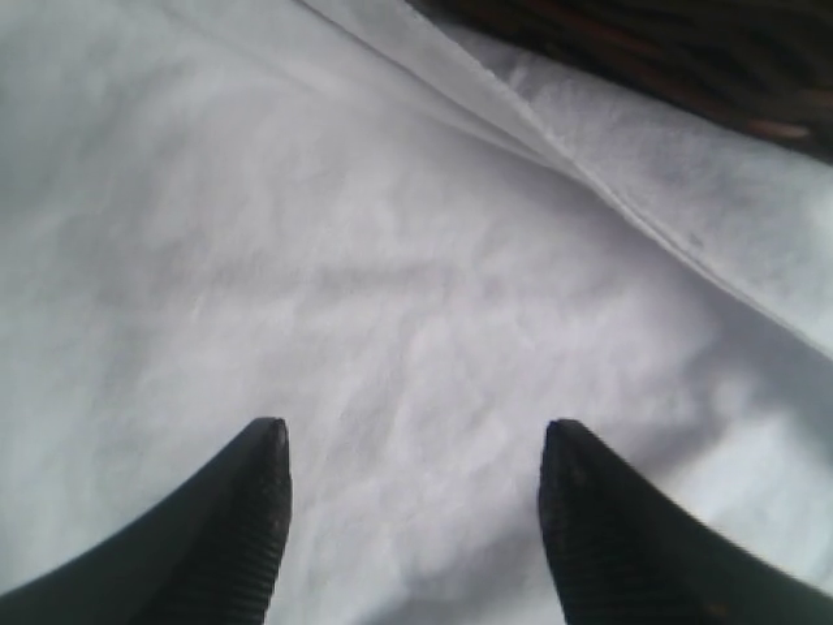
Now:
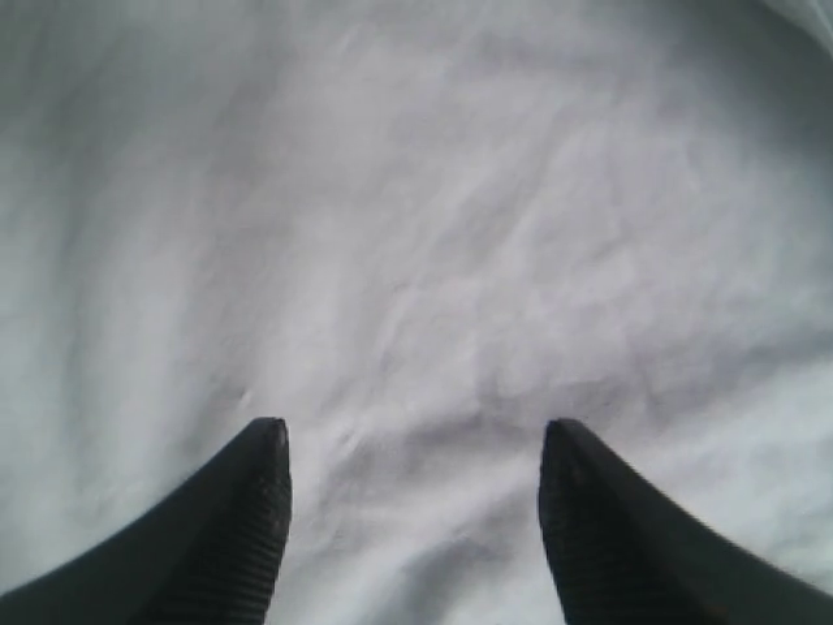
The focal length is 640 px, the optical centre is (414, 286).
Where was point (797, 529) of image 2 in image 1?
hidden
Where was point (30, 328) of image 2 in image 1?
out of view
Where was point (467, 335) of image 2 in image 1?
hidden
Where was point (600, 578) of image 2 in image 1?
on the gripper
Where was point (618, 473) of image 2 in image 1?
on the gripper
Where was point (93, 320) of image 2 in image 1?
out of view
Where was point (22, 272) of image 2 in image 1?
out of view
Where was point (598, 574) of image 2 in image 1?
on the gripper
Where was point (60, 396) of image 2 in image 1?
out of view
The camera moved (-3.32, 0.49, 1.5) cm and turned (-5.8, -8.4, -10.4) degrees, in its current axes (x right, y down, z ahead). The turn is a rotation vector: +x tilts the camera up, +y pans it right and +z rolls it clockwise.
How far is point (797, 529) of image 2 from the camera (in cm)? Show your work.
Match in image 1: hidden, so can't triangulate
Estimated depth ≈ 18.1 cm
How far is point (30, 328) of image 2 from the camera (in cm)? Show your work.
Match in image 1: out of view, so can't triangulate
Estimated depth ≈ 19.2 cm
